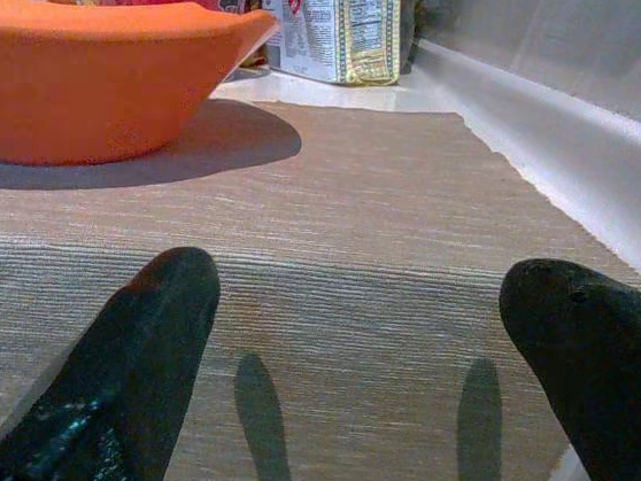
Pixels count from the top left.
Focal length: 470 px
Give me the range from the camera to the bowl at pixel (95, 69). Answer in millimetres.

141 millimeters.

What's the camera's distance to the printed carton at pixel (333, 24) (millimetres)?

412 millimeters.

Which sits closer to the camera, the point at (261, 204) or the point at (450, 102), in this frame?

The point at (261, 204).

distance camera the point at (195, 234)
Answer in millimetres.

143 millimeters.

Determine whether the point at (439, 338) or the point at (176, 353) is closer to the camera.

The point at (176, 353).

